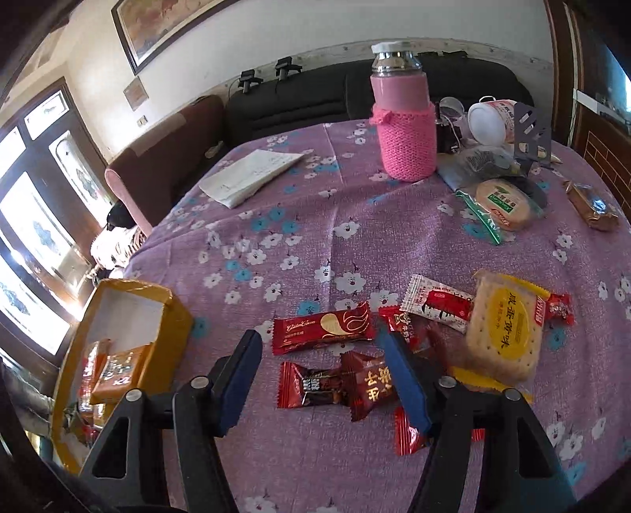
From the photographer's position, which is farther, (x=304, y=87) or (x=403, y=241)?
(x=304, y=87)

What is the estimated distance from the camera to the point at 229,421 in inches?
2.60

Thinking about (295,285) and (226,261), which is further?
(226,261)

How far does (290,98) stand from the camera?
1.101 metres

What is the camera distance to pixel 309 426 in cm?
15.3

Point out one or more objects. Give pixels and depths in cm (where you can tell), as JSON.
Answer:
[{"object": "folded paper", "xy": [252, 176]}, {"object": "white cup", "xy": [489, 118], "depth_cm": 26.0}, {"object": "pink knit-sleeved bottle", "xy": [404, 130], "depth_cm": 23.6}, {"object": "long red packet", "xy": [323, 326], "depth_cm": 19.0}, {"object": "bagged cracker", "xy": [501, 203], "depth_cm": 21.3}, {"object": "round cracker pack", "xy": [503, 328], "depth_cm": 13.5}]

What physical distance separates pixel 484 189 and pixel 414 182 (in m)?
0.097

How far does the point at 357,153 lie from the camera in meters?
0.378

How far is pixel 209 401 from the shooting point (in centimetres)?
6.7

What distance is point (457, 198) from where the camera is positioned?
0.250m

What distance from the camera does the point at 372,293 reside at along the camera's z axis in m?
0.210

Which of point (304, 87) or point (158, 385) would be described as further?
point (304, 87)

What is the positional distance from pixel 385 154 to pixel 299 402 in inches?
11.75

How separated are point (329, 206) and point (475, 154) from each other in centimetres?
21.1

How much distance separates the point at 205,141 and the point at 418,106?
1.558 metres

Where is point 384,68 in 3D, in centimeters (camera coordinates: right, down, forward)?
(6.9, -22.4, 19.2)

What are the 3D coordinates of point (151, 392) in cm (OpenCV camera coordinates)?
(-16.2, 11.5, 16.7)

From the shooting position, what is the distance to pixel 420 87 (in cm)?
19.7
